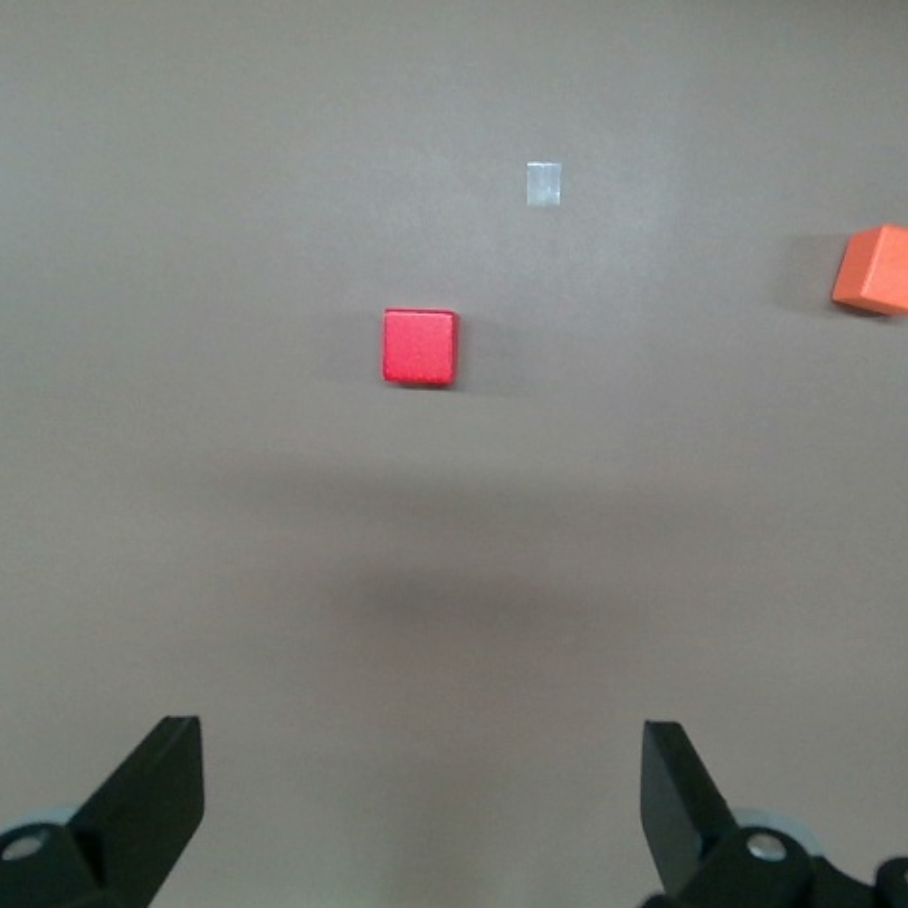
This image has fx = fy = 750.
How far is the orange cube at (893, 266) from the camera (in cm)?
47.5
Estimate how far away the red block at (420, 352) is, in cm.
50.6
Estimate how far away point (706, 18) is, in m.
0.51
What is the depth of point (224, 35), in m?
0.52
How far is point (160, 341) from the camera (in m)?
0.56
